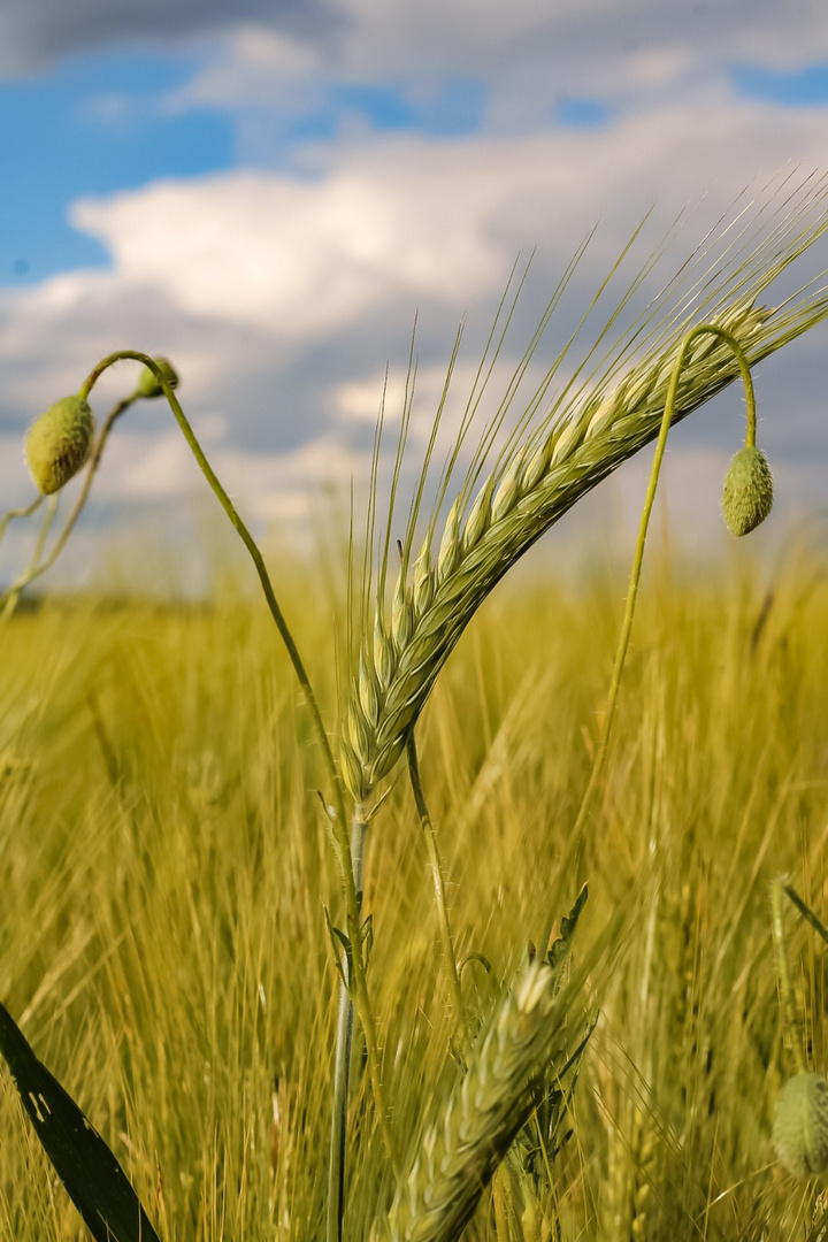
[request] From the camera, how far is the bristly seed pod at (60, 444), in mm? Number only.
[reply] 317
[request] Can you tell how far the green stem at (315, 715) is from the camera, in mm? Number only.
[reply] 305
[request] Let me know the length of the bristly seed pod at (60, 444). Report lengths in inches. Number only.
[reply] 0.7
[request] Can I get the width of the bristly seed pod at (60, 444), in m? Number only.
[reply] 0.011
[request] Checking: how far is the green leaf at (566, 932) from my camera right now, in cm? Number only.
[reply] 31.4
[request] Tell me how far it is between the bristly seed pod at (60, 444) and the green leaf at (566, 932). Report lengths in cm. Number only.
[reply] 12.3
